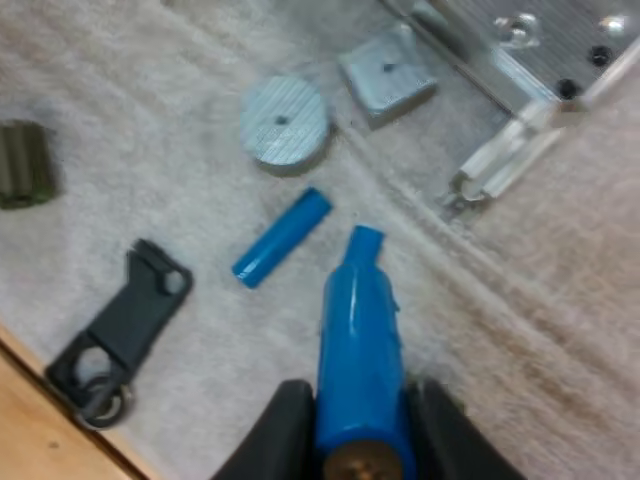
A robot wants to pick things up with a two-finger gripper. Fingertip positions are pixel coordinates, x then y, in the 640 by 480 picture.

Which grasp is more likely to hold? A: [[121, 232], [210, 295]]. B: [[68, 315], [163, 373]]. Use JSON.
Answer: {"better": "B", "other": "off_balance"}

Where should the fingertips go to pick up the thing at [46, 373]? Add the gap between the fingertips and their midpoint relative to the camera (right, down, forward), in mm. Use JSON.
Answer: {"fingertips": [[82, 305], [166, 361]], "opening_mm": 58, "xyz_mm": [-115, 47, 344]}

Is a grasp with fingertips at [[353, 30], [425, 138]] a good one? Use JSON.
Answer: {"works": true}

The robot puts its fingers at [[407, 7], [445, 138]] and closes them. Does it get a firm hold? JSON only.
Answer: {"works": false, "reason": "blocked"}

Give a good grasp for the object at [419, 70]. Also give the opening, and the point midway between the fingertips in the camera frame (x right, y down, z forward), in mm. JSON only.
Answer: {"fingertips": [[363, 22], [405, 151]], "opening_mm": 80, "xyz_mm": [32, -93, 347]}

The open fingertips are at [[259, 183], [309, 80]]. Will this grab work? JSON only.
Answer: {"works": true}

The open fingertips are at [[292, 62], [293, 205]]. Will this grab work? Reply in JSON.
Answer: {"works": true}

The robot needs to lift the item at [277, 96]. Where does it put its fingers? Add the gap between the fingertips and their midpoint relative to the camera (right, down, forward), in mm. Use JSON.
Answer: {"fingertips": [[283, 195], [293, 72]], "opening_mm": 72, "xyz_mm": [-23, -67, 348]}

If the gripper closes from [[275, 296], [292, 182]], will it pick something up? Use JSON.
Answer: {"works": false, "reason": "slips"}

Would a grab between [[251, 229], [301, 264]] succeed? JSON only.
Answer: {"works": true}

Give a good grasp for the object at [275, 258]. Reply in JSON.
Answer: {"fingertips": [[259, 215], [308, 263]]}

